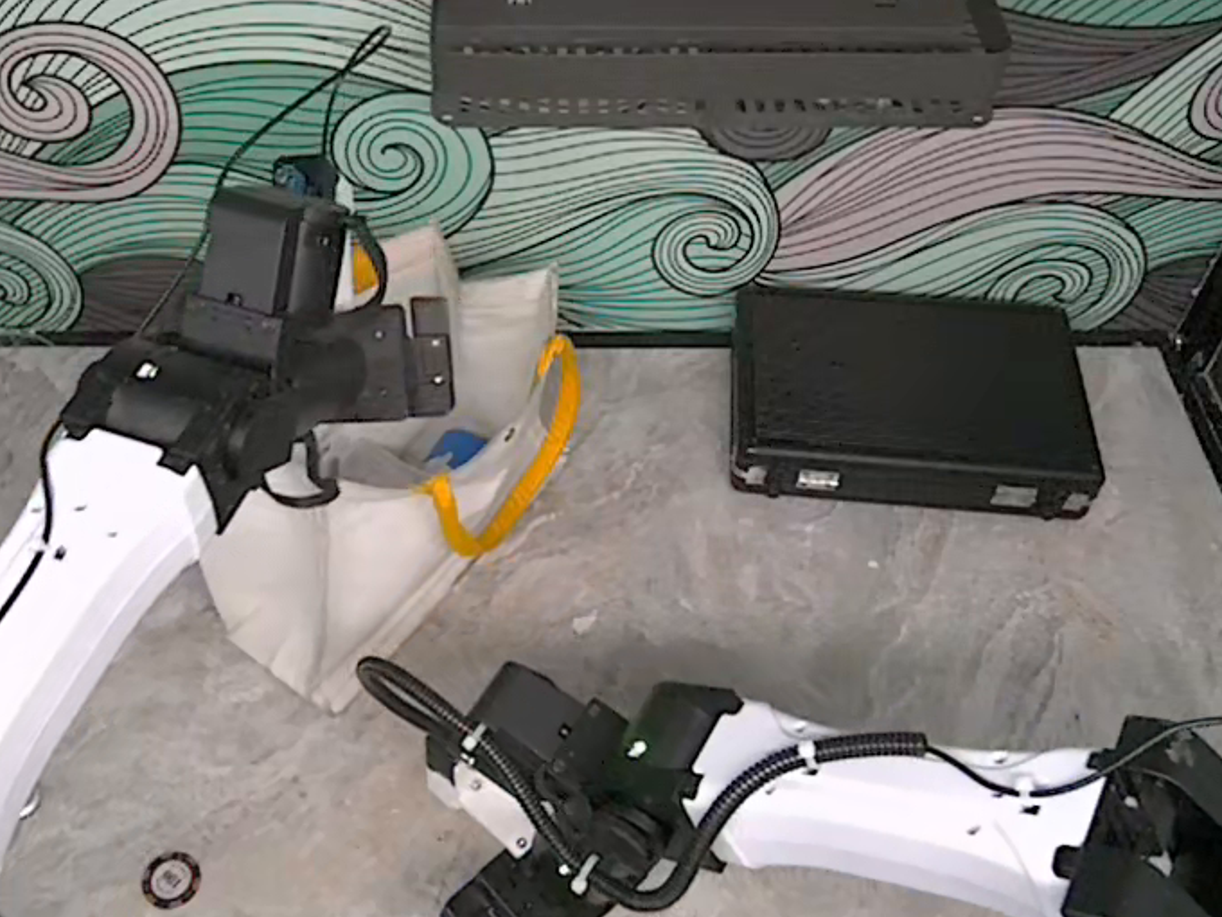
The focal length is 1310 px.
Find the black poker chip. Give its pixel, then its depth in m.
(173, 880), 0.900 m
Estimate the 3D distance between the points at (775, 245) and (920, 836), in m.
0.774
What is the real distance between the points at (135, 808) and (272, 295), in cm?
50.3
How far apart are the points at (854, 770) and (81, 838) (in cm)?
59.7
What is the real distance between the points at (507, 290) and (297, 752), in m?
0.379
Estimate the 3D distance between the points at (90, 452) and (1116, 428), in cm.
96.1
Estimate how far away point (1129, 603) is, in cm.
105.4
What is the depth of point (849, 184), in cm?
116.2
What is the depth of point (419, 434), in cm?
114.4
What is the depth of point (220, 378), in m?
0.563
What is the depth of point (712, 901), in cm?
89.4
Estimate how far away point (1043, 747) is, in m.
0.967
